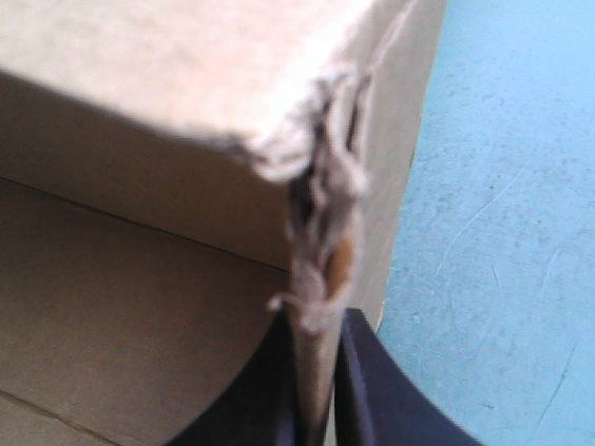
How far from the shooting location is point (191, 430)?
7.4cm

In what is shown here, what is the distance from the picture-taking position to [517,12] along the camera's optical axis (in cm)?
37.9

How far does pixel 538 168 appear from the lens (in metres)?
0.299

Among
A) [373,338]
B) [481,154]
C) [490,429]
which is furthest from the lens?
[481,154]

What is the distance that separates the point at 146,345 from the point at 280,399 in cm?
18.0

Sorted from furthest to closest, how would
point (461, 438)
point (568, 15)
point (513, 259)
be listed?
point (568, 15) → point (513, 259) → point (461, 438)

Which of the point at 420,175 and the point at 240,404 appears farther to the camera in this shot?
the point at 420,175

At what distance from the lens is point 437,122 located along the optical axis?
323 millimetres

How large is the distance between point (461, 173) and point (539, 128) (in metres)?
0.063

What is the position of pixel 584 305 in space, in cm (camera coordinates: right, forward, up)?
(13.9, 25.2, -4.0)

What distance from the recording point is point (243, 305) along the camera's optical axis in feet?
0.826

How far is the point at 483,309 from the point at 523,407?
46mm

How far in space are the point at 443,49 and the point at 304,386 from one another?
32.2 centimetres

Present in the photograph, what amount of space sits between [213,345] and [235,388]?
164mm

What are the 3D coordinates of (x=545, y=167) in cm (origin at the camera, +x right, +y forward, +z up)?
(14.4, 29.9, 3.2)

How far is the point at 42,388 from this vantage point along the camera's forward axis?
24.2cm

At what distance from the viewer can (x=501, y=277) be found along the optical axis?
0.859ft

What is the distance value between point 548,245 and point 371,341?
0.206 m

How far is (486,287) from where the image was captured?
0.259 metres

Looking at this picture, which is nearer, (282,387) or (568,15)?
(282,387)

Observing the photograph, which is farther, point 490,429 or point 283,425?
point 490,429

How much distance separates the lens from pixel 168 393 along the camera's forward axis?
9.29 inches

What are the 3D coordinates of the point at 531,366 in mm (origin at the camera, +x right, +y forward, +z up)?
(106, 237, -65)
